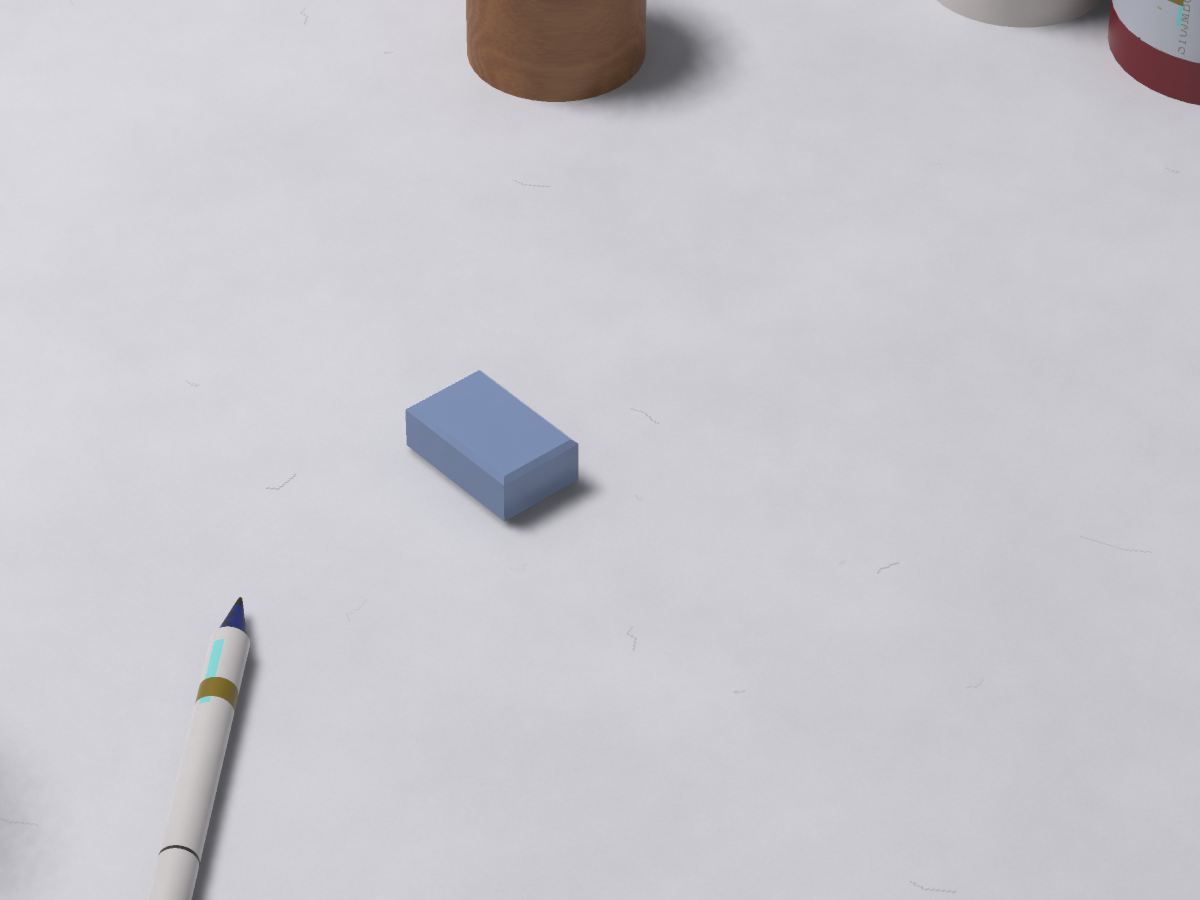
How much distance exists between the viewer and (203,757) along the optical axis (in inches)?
37.53

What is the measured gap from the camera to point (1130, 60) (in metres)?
1.187

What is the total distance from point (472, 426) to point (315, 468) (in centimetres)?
4.5

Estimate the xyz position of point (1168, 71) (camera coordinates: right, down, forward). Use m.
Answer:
(0.170, -0.113, 1.176)

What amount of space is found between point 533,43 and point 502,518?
19.2cm

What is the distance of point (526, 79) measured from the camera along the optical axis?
117.5 centimetres

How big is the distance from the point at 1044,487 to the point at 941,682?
81 mm

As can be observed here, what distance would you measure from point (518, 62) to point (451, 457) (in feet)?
0.584

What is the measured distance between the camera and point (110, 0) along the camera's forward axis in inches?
47.98

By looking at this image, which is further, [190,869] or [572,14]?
[572,14]

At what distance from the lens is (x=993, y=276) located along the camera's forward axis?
1.114 meters

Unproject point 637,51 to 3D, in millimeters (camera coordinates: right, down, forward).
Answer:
(11, -120, 1185)

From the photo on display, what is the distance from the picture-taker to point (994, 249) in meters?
1.124

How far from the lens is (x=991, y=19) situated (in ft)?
3.967

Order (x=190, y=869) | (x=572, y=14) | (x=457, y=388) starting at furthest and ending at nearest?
1. (x=572, y=14)
2. (x=457, y=388)
3. (x=190, y=869)

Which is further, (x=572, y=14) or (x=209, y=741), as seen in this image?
(x=572, y=14)

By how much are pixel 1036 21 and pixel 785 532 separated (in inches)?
9.80

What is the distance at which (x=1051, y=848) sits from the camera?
945mm

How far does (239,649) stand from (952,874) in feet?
0.615

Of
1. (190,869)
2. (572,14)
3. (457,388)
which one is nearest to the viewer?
(190,869)

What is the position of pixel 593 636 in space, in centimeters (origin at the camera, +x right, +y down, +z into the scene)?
(-0.2, 4.7, 100.1)

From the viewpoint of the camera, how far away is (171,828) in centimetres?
93.6
